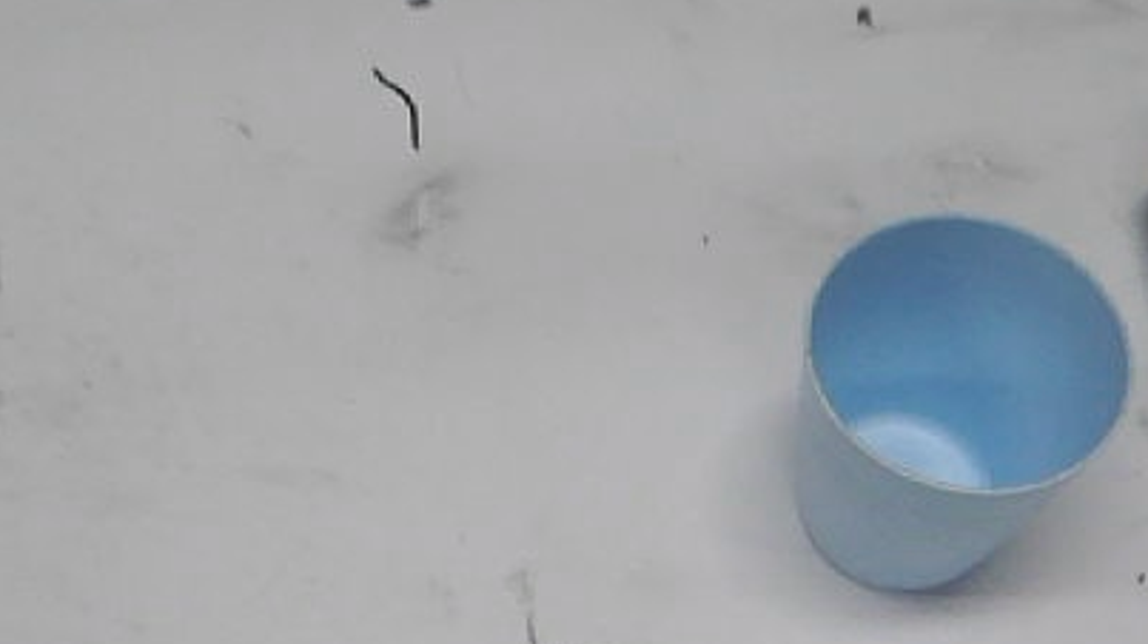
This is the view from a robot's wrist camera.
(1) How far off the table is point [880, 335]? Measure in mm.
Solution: 39
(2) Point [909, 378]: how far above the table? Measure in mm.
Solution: 20
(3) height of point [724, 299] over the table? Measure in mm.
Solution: 0
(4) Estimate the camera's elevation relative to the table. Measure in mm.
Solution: 344
